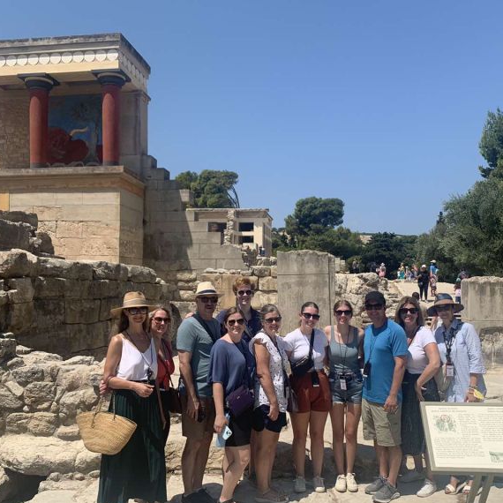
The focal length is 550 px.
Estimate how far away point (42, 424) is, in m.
4.574
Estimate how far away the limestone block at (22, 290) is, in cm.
577.3
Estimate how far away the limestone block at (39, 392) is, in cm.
459.8
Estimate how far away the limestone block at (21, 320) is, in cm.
580.9
